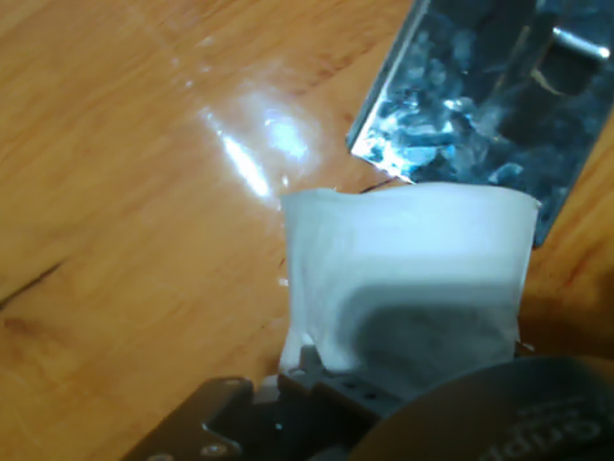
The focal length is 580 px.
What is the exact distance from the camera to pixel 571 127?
260mm

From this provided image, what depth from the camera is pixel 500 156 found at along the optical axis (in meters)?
0.261

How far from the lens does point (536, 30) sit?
0.854 ft

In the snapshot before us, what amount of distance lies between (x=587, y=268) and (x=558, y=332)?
32 mm

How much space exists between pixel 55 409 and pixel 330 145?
0.579ft

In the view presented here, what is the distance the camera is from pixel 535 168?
10.26 inches

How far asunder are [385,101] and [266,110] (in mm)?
55

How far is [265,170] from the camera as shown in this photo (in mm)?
268

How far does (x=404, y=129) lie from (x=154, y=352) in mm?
155

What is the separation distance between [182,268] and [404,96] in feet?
0.423

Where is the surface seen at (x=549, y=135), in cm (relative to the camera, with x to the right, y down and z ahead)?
(10.9, -4.3, 26.0)

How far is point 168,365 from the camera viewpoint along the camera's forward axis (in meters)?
0.270

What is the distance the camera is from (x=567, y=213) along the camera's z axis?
0.266m

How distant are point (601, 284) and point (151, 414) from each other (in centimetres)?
21.7

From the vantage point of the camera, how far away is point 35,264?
27.0 cm

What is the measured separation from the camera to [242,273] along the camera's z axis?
0.269 m

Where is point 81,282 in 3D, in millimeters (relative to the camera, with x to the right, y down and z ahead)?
(-105, 24, 270)

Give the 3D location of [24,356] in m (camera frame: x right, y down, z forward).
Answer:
(-0.131, 0.058, 0.270)
